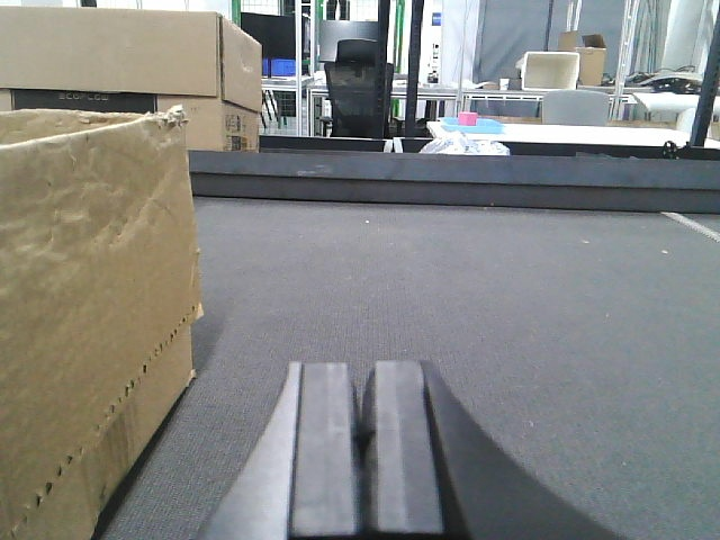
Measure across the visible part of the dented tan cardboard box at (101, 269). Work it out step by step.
Physical size: about 24.7 cm
Opposite edges: (101, 114), (101, 512)
Size in pixels = 512 - 114 = 398 px
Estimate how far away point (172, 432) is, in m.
0.356
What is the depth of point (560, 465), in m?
0.338
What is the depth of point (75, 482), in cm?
25.2
